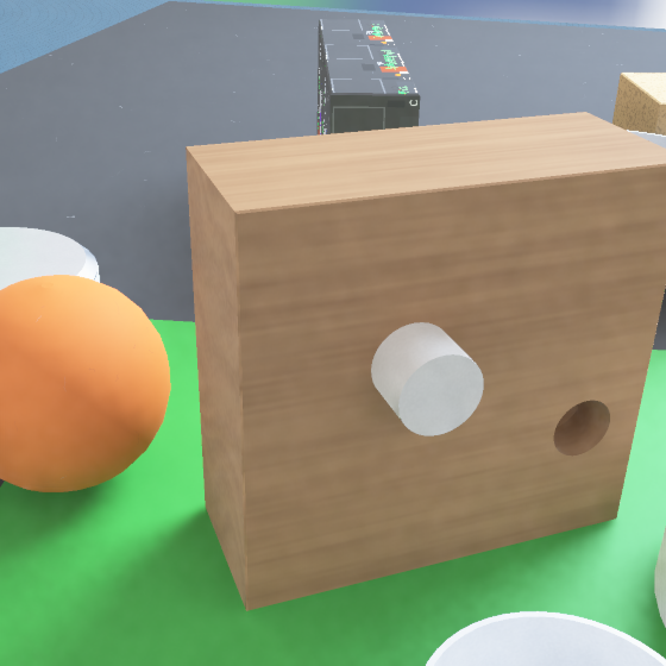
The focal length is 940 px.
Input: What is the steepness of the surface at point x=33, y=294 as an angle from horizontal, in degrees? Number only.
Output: 9
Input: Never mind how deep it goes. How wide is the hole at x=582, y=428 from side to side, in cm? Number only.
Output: 2
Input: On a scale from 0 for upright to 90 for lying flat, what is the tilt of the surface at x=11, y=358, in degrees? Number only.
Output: 40
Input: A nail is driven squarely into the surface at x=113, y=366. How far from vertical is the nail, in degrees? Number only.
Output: 62
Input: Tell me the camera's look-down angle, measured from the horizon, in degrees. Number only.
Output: 28
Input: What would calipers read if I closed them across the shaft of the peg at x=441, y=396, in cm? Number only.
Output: 2
